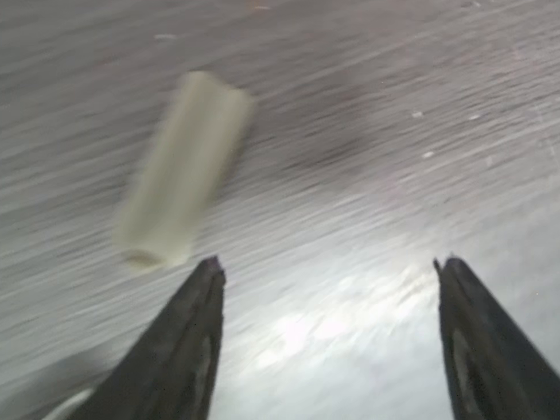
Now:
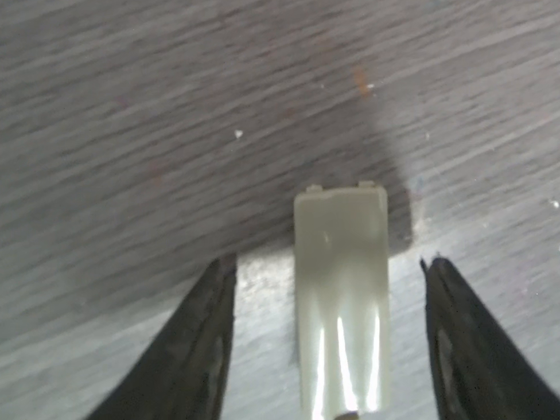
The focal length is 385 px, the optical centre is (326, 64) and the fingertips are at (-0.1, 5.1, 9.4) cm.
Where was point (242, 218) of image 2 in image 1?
[165, 101]
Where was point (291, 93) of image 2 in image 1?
[202, 8]
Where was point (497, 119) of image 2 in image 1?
[361, 39]
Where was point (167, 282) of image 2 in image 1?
[108, 147]
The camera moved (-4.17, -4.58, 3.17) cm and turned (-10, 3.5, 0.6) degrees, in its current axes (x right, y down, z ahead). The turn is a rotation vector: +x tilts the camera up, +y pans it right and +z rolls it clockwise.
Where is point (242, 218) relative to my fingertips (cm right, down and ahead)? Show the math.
Match in image 1: (165, 101)
Lens distortion: small
With the camera's turn undone = (165, 101) rotated by (10, -3.5, -0.6) degrees = (137, 36)
Shift in y = 36 - 218 = -182 px
Pixels from centre = 36 - 64 = -28 px
Depth = (focal length * move down - pixels from centre * move ahead) / shift = (385 * (-4.58) - (-28) * 3.17) / (-182) = (-1763.3 - (-88.76)) / (-182) = -1674.54 / (-182) = 9.2 cm
Right of the camera: about -2.0 cm
Down from the camera: about 3.4 cm
Offset = (right, down, depth) - fingertips = (-2.0, 3.4, 9.2) - (-0.1, 5.1, 9.4) = (-1.9, -1.7, -0.2) cm
Would the fingertips close on that exact spot? maybe
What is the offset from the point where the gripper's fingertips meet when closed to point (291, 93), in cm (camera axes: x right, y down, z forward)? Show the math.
Match in image 1: (202, 8)
Lens distortion: small
With the camera's turn undone = (202, 8) rotated by (10, -3.5, -0.6) degrees = (169, -64)
Shift in y = -64 - 93 = -157 px
Pixels from centre = -64 - 64 = -128 px
Depth = (focal length * move down - pixels from centre * move ahead) / shift = (385 * (-4.58) - (-128) * 3.17) / (-157) = (-1763.3 - (-405.76)) / (-157) = -1357.54 / (-157) = 8.6 cm
Right of the camera = (x - centre x) * depth / focal length = (291 - 326) * 8.6 / 385 = -0.8 cm
Down from the camera = (y - centre y) * depth / focal length = (93 - 64) * 8.6 / 385 = 0.6 cm
Offset = (right, down, depth) - fingertips = (-0.8, 0.6, 8.6) - (-0.1, 5.1, 9.4) = (-0.7, -4.5, -0.8) cm
Would the fingertips close on that exact spot? no
